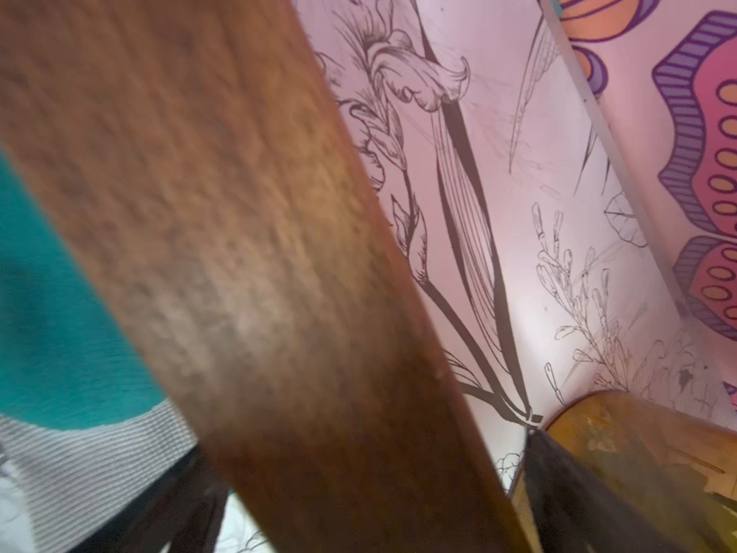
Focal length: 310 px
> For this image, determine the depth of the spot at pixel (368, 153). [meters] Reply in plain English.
Relative to the camera, the spot at pixel (368, 153) sits at a depth of 0.140 meters.
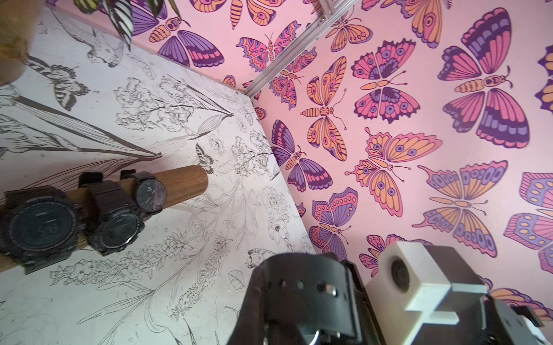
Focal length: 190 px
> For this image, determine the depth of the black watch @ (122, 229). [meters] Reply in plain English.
Relative to the camera, the black watch @ (122, 229) sits at a depth of 0.212 meters.
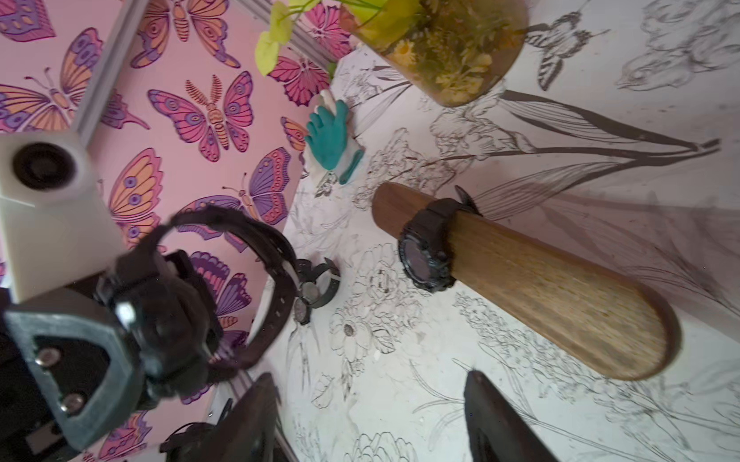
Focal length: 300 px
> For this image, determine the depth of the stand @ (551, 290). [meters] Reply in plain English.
Relative to the camera, the stand @ (551, 290) sits at a depth of 0.185 meters.
